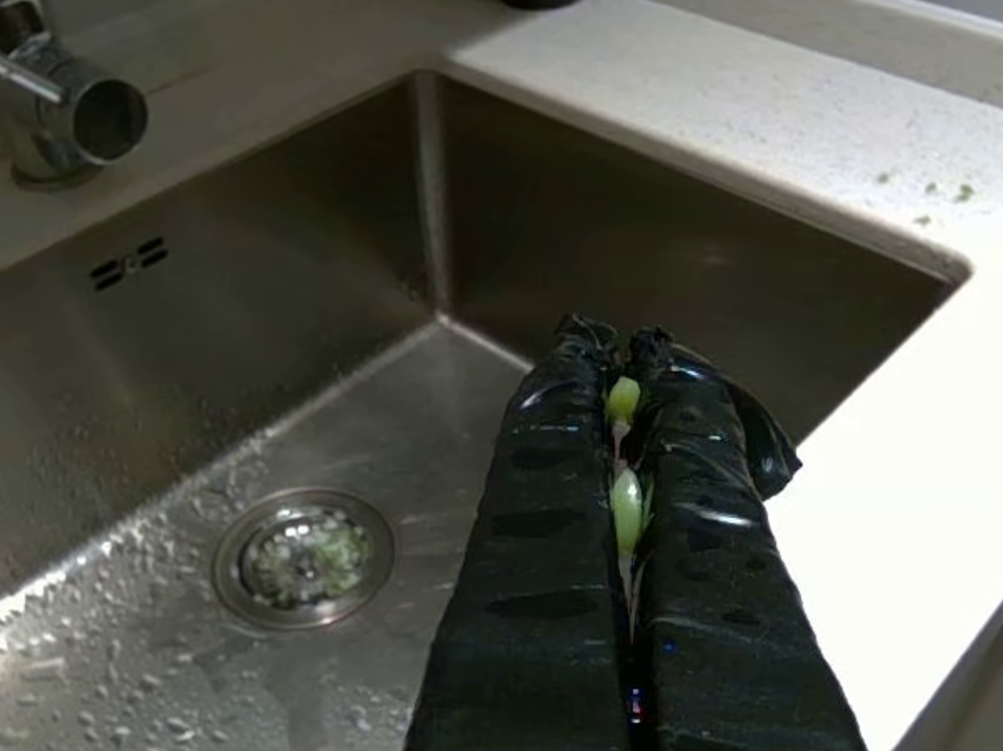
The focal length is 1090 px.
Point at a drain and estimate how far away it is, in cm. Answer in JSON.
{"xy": [307, 542], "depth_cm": 72.1}
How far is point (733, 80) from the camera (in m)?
0.680
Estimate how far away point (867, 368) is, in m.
0.621
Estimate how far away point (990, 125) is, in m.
0.636
